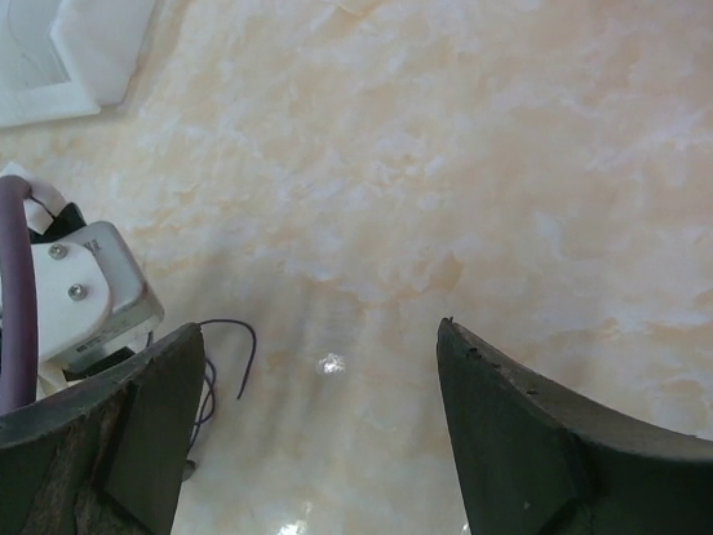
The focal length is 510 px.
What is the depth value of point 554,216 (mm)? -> Depth: 249mm.
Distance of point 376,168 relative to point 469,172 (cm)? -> ~5.7cm
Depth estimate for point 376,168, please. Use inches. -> Approximately 12.0in.
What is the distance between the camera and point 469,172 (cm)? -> That's 27.6cm.
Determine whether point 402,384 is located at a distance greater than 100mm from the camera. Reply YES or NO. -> YES.
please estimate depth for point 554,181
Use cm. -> It's 25.4cm away.
